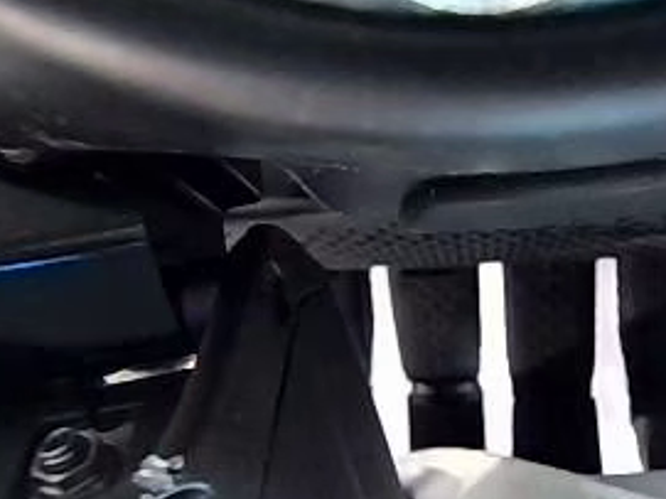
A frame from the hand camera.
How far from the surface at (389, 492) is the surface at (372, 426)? It comes to 7mm.
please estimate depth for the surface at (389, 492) I'd say 73mm.
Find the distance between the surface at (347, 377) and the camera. That's 69mm.
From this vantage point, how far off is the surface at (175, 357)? Around 62mm.
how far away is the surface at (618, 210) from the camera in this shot It's roughly 65mm from the lens.
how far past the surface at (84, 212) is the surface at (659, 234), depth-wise Roughly 21mm.
